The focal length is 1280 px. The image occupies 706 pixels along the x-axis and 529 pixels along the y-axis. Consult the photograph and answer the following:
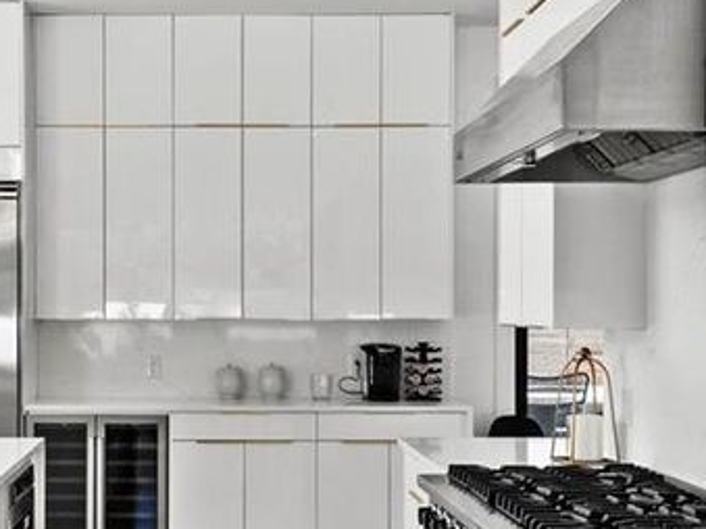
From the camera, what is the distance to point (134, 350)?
6.76 metres

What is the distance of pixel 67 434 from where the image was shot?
618 cm

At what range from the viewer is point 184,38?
21.4 ft

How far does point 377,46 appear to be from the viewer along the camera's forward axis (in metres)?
6.60

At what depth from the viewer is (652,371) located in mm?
3951

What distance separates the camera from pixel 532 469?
3.74 m

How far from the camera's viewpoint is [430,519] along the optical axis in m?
3.73

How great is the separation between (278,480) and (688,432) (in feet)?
9.58

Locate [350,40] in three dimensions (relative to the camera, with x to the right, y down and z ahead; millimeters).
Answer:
(-20, -1130, 6593)

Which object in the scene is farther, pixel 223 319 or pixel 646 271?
pixel 223 319

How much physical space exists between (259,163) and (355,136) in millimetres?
503

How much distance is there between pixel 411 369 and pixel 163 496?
4.73 ft

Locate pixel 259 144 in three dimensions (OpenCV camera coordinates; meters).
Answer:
(-0.48, -0.61, 6.54)

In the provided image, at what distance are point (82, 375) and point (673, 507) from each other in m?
4.20

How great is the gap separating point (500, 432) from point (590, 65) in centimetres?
392

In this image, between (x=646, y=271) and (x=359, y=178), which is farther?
(x=359, y=178)

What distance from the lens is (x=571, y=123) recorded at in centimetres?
264

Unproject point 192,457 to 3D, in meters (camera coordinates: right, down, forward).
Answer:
(-0.78, 0.94, 6.19)

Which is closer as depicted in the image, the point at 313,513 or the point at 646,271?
the point at 646,271

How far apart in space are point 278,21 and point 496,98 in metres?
3.42

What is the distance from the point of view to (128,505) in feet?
20.3
